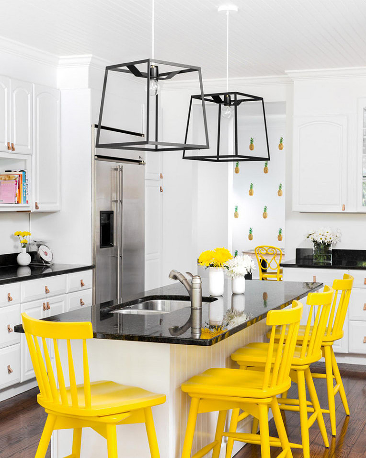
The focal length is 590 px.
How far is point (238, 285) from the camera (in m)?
3.65
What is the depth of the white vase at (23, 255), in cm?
507.8
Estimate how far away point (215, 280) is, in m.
3.59
